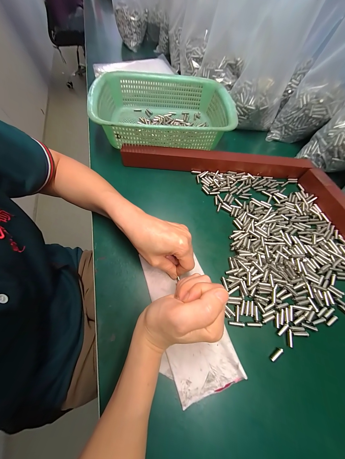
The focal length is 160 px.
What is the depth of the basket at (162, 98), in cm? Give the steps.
Edges: (87, 111), (237, 112)
Actual span ~ 35.0 cm
Span in pixels = sqrt((237 - 87)**2 + (112 - 111)**2) = 150 px
Distance from the camera = focal length * actual span / span in pixels = 160 * 35.0 / 150 = 37.3 cm
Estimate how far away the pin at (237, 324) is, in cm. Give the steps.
Edges: (228, 322), (245, 325)
Actual span ~ 2.3 cm
Span in pixels = sqrt((245 - 228)**2 + (325 - 322)**2) = 17 px
Distance from the camera = focal length * actual span / span in pixels = 160 * 2.3 / 17 = 21.6 cm
